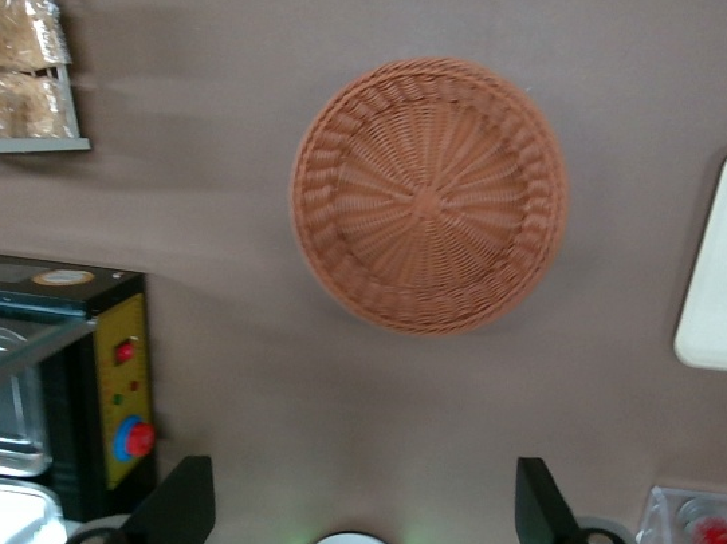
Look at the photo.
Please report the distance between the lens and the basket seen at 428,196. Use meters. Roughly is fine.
That's 0.59 m.
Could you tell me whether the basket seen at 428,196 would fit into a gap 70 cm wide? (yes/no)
yes
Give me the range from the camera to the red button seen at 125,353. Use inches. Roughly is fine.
Estimated at 25 in.
